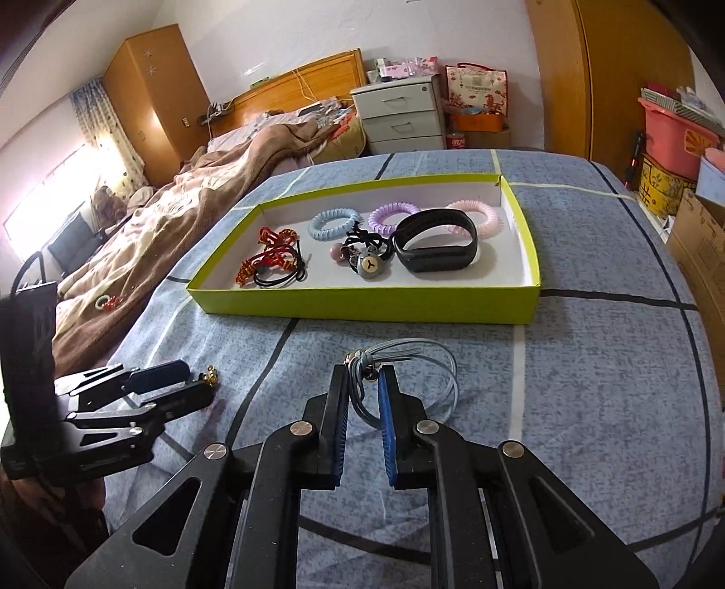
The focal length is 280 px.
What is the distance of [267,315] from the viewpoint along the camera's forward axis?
21.1 centimetres

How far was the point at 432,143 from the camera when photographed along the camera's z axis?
1170 mm

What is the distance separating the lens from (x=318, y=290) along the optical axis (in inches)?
6.66

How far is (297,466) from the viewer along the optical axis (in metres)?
0.066

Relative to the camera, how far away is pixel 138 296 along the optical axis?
0.465m

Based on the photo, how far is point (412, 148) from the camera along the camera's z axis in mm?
1224

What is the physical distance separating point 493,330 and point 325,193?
222 millimetres

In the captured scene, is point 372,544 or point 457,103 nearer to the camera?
point 372,544

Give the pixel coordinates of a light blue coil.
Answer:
(332,221)

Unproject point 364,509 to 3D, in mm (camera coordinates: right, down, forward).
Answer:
(2, 97, 106)

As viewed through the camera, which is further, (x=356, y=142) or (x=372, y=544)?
(x=356, y=142)

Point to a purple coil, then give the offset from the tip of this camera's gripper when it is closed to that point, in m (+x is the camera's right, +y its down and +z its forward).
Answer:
(392, 215), offset (0.030, -0.124, 0.135)

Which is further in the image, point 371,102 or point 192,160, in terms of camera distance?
point 192,160

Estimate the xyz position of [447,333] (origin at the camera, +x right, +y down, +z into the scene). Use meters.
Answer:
(0.052, 0.017, 0.161)

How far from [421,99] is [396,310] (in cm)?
127.1

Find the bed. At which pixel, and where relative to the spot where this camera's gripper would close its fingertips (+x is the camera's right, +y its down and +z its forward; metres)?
(204, 190), offset (-0.517, -0.414, 0.634)

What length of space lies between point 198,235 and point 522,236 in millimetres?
676

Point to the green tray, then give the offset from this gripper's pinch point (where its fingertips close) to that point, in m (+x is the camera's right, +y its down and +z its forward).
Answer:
(362, 306), offset (0.000, -0.035, 0.042)

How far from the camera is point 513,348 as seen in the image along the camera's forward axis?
0.466 ft

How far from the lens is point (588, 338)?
127mm

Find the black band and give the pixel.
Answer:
(437, 247)

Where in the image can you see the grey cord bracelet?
(408, 381)

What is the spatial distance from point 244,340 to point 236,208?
1.020 ft
